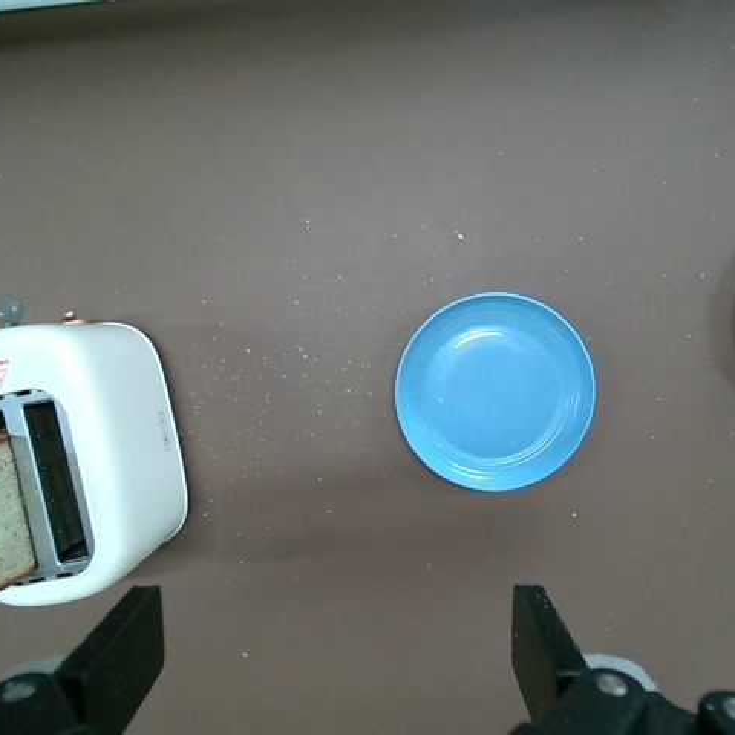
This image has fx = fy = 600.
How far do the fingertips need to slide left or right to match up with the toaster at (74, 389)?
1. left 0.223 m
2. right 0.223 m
1. left 0.223 m
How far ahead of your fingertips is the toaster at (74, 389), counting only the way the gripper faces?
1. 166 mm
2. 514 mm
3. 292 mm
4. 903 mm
3. 292 mm
